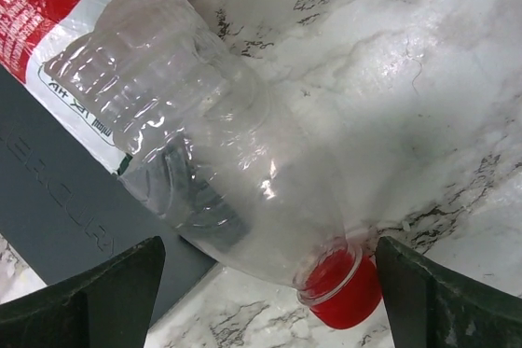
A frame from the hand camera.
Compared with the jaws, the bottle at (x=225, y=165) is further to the left in the image.
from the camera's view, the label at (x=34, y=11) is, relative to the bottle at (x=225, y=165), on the left.
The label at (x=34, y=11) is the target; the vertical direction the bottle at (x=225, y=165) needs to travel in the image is up.
